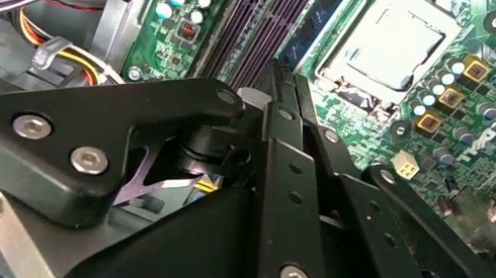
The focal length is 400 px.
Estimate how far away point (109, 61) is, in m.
0.224
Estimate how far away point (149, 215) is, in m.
0.292
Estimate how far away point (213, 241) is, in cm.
7.3
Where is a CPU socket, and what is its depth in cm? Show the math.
Pixel: (399, 37)
Endpoints: (352, 21), (422, 75)
Apparent size = sqrt((422 - 352)^2 + (75 - 21)^2) = 88 px
Real size: about 4.7 cm
Distance = focal length * real size / apparent size = 400 * 4.7 / 88 = 21.4 cm
